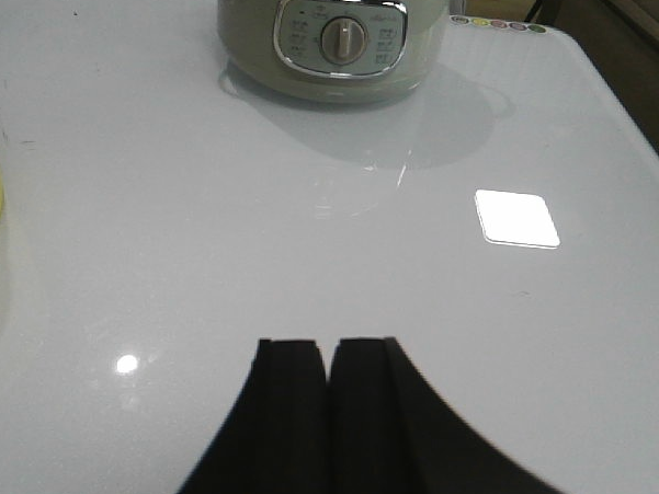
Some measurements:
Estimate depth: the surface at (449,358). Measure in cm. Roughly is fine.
36 cm.
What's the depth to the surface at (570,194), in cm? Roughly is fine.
51 cm.
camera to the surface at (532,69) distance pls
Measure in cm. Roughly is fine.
69 cm.
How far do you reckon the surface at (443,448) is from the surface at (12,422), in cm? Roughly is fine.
30 cm.
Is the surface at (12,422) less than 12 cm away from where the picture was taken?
No.
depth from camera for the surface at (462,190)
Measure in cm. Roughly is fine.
49 cm.
